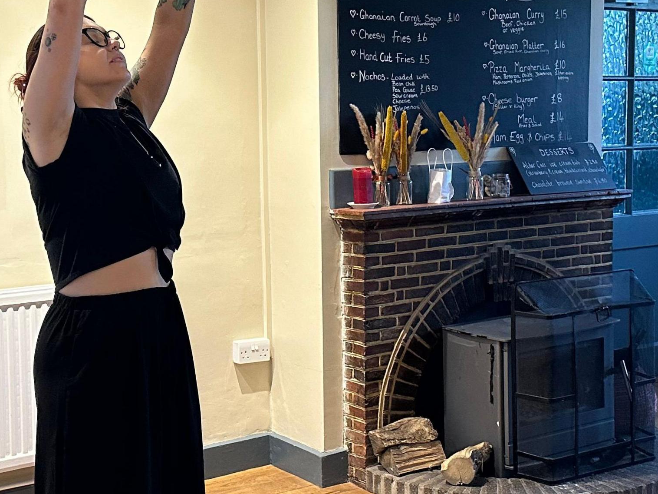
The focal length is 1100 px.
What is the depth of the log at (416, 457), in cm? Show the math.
Edge pixels: (379, 463), (443, 450)
True size ≈ 26.5 cm
Apparent size = √((443 − 379)² + (463 − 450)²) = 65 px
Distance = focal length × true size ÷ apparent size = 1100 × 26.5 ÷ 65 = 448.5 cm
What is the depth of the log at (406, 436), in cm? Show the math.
Edge pixels: (369, 441), (434, 426)
True size ≈ 27.2 cm
Apparent size = √((434 − 369)² + (441 − 426)²) = 67 px
Distance = focal length × true size ÷ apparent size = 1100 × 27.2 ÷ 67 = 446.6 cm
